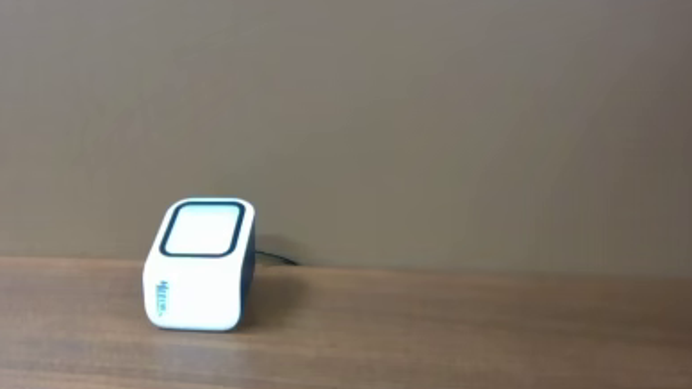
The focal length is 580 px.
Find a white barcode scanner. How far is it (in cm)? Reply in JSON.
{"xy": [202, 252], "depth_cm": 52.4}
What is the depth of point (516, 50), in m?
0.518
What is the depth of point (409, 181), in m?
0.589
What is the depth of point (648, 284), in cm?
56.6
